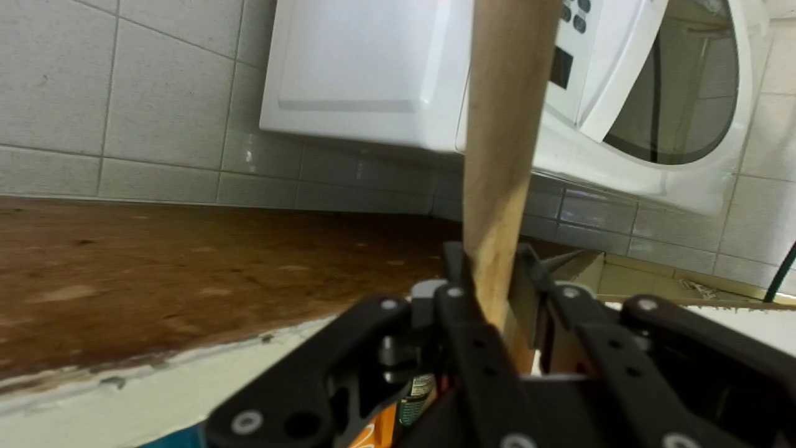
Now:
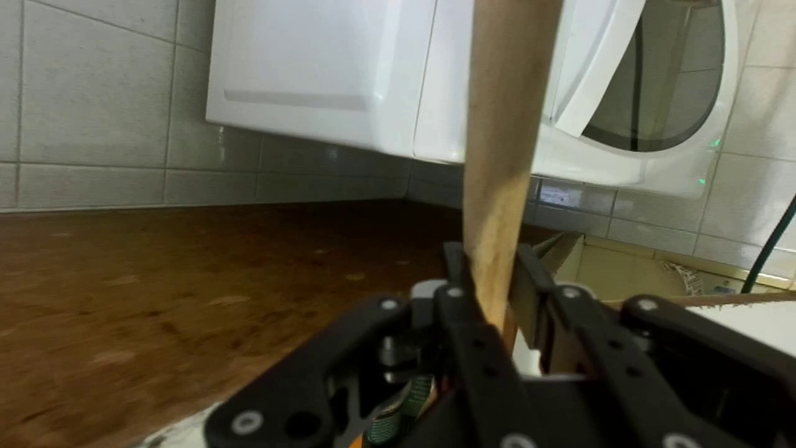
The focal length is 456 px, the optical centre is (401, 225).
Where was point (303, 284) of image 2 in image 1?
[352, 263]
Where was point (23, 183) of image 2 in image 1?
[104, 175]
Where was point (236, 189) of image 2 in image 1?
[278, 194]
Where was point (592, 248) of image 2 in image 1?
[612, 266]
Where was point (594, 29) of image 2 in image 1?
[615, 46]
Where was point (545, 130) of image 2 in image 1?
[570, 133]
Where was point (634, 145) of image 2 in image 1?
[654, 158]
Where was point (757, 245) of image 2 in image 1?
[775, 265]
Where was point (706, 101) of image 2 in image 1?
[723, 121]
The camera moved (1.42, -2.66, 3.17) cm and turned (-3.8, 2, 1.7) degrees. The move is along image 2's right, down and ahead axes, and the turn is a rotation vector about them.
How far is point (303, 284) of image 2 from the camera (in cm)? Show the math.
In image 1: (352, 263)
Lens distortion: small
With the camera's turn undone = (352, 263) rotated by (3.8, -2, -1.7) degrees = (337, 234)
Parallax in y = 234 − 284 = -50 px
Pixels from centre = 234 − 225 = 9 px
Depth = (focal length × move down − pixels from centre × move ahead) ÷ parallax = (456 × (-2.66) − 9 × 3.17) ÷ (-50) = (-1212.96 − 28.53) ÷ (-50) = -1241.49 ÷ (-50) = 24.8 cm
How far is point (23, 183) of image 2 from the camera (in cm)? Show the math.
In image 1: (104, 175)
Lens distortion: small
With the camera's turn undone = (104, 175) rotated by (3.8, -2, -1.7) degrees = (76, 152)
Parallax in x = 76 − 23 = 53 px
Pixels from centre = 76 − 401 = -325 px
Depth = (focal length × move right − pixels from centre × move ahead) ÷ parallax = (456 × 1.42 − (-325) × 3.17) ÷ 53 = (647.52 − (-1030.25)) ÷ 53 = 1677.77 ÷ 53 = 31.7 cm
